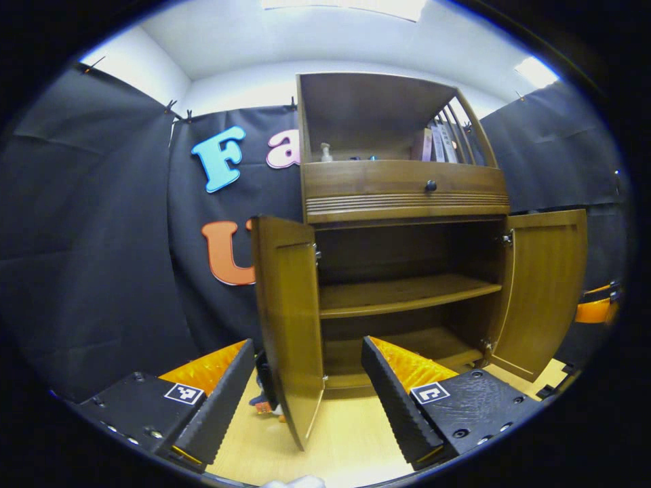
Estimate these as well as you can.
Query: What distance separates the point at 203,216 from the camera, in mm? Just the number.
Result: 782
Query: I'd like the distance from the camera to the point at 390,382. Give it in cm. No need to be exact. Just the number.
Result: 9
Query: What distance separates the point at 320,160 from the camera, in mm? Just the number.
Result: 761
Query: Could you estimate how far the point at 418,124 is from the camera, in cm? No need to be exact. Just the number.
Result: 72
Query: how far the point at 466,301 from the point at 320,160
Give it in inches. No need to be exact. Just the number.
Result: 31
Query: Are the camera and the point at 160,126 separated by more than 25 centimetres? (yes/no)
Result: yes
